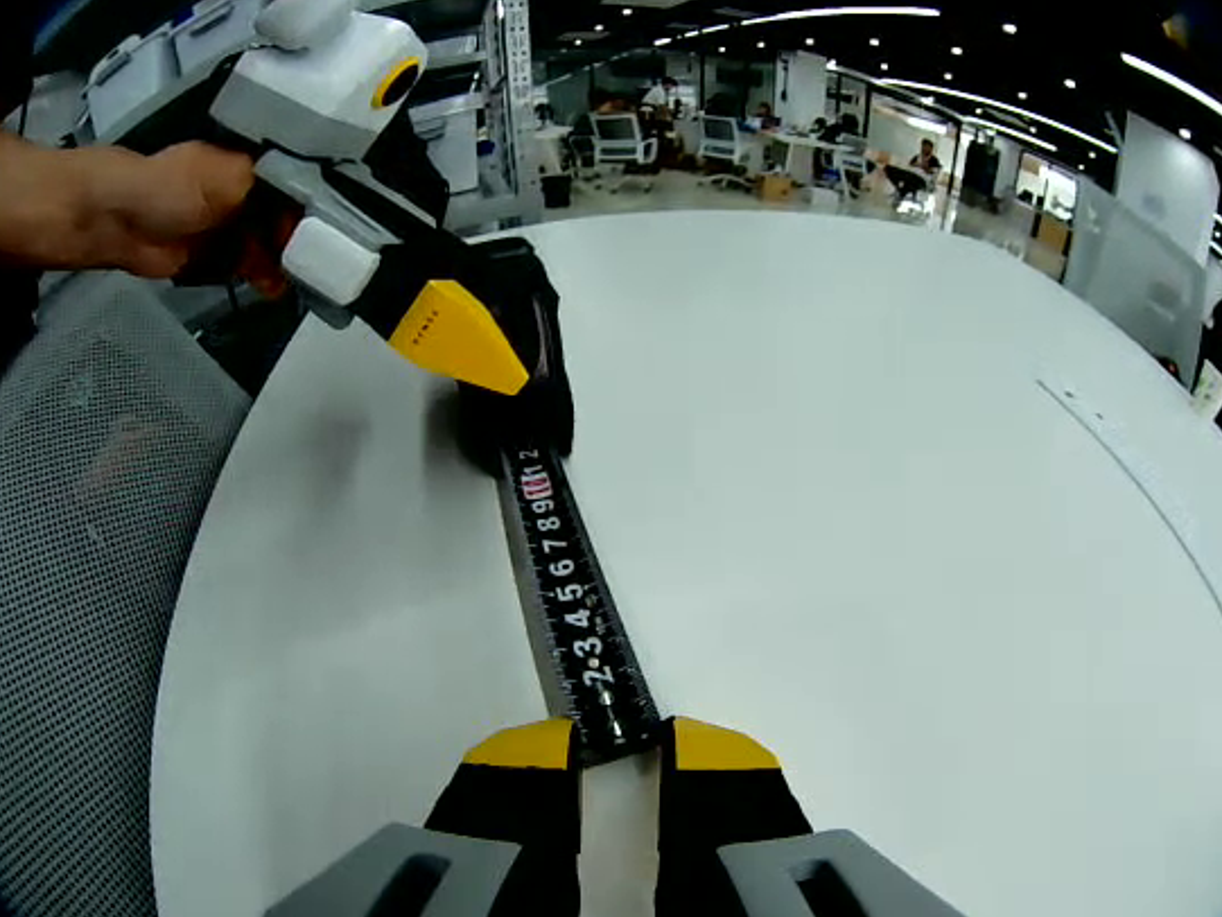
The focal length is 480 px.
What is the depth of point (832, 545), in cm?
17.1
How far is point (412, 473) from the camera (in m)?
0.20
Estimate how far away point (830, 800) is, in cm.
10.5
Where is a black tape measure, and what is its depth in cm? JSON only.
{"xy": [595, 676], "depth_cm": 11.7}
